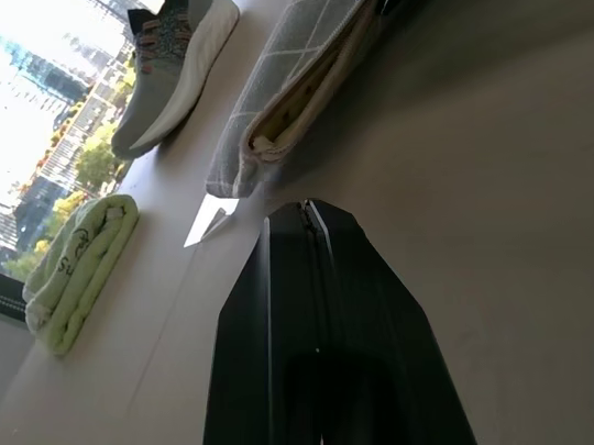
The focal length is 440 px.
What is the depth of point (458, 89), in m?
0.144
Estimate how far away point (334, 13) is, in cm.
20.8
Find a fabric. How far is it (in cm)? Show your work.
Pixel: (62, 290)
Edge pixels: (37, 336), (111, 195)
Size in the image = √((111 − 37)² + (336 − 195)²) = 159 px
Actual size ≈ 14.9 cm
Depth = focal length × actual size ÷ size in the image = 440 × 14.9 ÷ 159 = 41.2 cm
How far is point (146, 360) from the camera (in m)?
0.244
